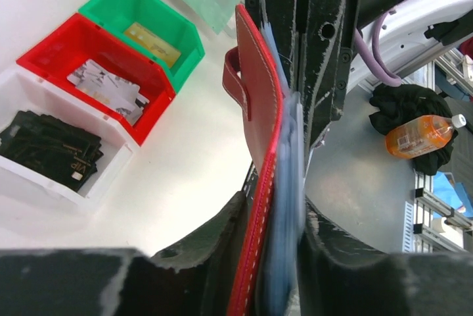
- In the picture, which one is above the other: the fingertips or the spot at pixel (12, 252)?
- the fingertips
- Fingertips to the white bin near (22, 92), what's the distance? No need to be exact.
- 44 centimetres
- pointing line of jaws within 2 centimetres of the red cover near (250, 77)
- no
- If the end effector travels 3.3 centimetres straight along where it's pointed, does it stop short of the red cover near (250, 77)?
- yes
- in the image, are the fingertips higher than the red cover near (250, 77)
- no
